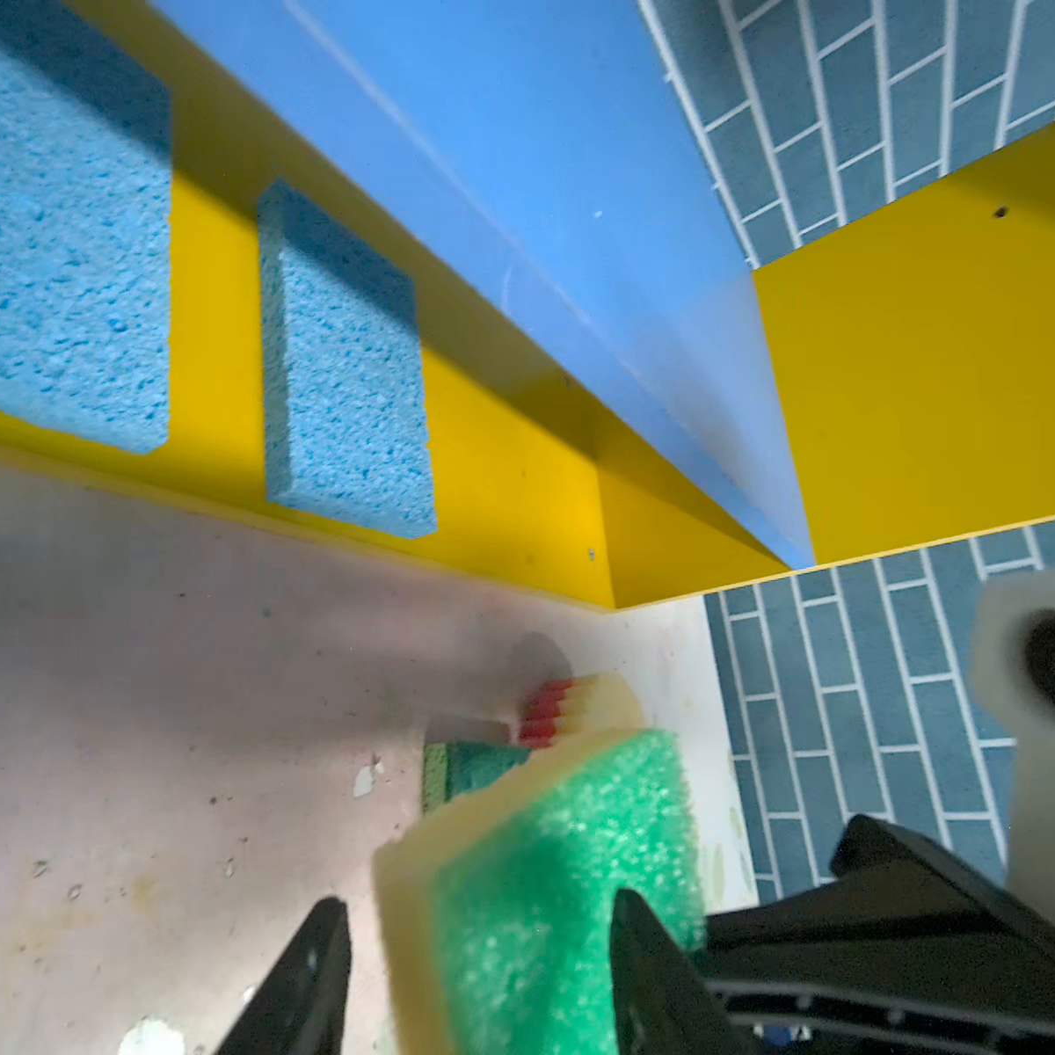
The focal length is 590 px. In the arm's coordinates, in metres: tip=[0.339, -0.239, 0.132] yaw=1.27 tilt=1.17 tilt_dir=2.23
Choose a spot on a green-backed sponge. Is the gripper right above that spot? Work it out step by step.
Green-backed sponge: at (499, 881)
Where the gripper would land: (468, 920)
Gap right in the picture ≈ -0.009 m, after correcting for the viewing angle (in raw pixels, the point is right of the landing spot)
Gap up in the picture ≈ 0.007 m
Picture right, in the arm's axes = (cos(yaw), sin(yaw)) = (cos(1.27), sin(1.27)) = (0.296, 0.955)
Picture up, in the arm's axes = (-sin(yaw), cos(yaw)) = (-0.955, 0.296)
Move = gap right × picture right + gap up × picture up = -0.009 × (0.296, 0.955) + 0.007 × (-0.955, 0.296) = (-0.009, -0.007) m
New position = tip + move = (0.339, -0.239) + (-0.009, -0.007) = (0.330, -0.246) m
Distance to move = √((-0.009)² + (-0.007)²) = 0.011 m
Lined up (within 0.02 m)? 0.011 < 0.02, so yes
